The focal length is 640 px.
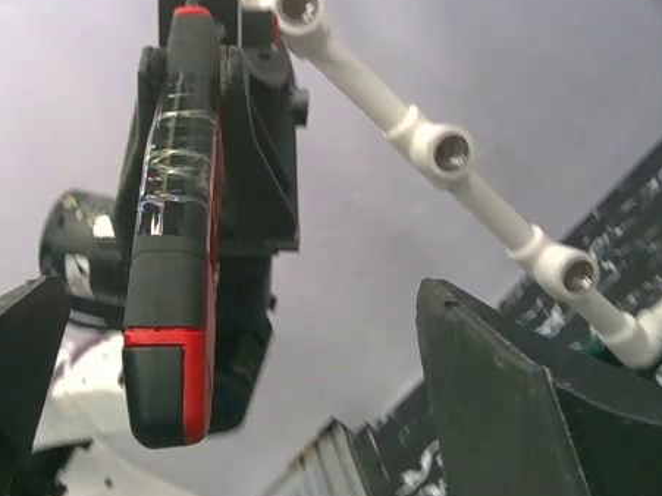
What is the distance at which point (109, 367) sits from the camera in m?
0.396

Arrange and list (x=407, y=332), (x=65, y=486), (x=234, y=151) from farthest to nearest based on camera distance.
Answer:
(x=407, y=332) → (x=65, y=486) → (x=234, y=151)

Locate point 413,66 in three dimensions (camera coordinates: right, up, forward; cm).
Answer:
(9.6, 21.7, 76.3)

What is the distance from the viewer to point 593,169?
0.848 m

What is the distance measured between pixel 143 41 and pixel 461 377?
0.682m

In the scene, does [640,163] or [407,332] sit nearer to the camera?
[640,163]

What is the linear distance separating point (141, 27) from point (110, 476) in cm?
47.8

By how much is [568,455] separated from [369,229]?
736 mm

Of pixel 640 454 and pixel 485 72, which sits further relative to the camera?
pixel 485 72

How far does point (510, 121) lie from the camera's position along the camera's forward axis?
80.8 cm

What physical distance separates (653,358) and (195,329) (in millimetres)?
554

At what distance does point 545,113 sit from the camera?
32.01 inches

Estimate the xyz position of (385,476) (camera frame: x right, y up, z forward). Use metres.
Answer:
(0.060, -0.264, 0.757)

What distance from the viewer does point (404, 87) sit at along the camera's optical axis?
0.769 meters

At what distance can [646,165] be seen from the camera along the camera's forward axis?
2.575ft

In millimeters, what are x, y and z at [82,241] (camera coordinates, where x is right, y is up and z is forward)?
(-128, 3, 318)

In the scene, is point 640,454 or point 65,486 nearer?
point 640,454

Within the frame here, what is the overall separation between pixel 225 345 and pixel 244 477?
0.638 m

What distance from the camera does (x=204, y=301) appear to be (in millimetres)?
138

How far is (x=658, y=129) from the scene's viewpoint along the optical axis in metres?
0.813

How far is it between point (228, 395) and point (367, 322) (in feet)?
1.698

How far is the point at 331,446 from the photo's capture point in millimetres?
866

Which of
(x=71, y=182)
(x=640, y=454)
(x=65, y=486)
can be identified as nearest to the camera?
(x=640, y=454)
